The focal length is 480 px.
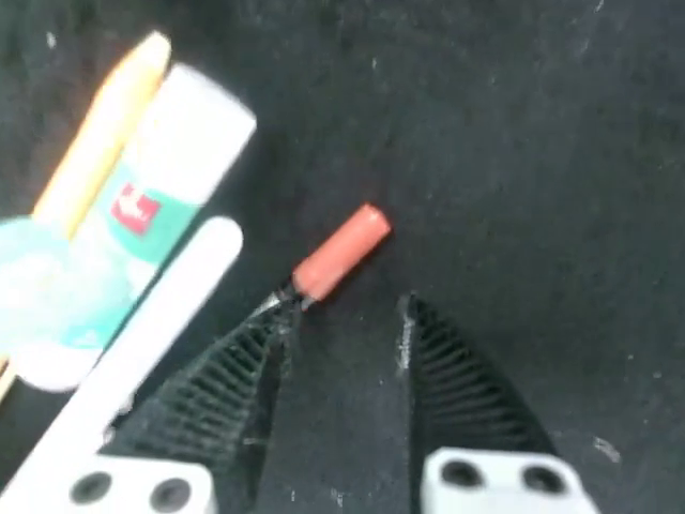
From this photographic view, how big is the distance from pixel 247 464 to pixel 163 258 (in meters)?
0.053

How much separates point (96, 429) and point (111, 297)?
3.9 centimetres

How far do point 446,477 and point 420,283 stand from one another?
0.057 m

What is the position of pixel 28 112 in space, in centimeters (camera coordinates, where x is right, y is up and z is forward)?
(-7.6, 3.4, 12.0)

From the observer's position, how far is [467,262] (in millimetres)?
124

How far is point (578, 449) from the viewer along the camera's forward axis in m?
0.140

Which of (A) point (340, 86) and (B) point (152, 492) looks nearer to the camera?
(B) point (152, 492)

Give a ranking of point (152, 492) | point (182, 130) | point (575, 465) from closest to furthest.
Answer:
point (152, 492) → point (182, 130) → point (575, 465)

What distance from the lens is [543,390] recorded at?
134 millimetres

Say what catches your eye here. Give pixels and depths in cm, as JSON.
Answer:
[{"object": "glue stick", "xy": [162, 182], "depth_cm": 10.5}]

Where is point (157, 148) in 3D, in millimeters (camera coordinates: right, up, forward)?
(-38, 22, 104)

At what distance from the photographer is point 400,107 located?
11.3 centimetres

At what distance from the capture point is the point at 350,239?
12.0 cm

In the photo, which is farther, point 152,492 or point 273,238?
point 273,238

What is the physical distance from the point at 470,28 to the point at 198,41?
0.061 m

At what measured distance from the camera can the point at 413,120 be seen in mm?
114

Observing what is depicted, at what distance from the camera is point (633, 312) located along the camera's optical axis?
0.409 feet

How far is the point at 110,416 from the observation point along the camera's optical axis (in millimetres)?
128
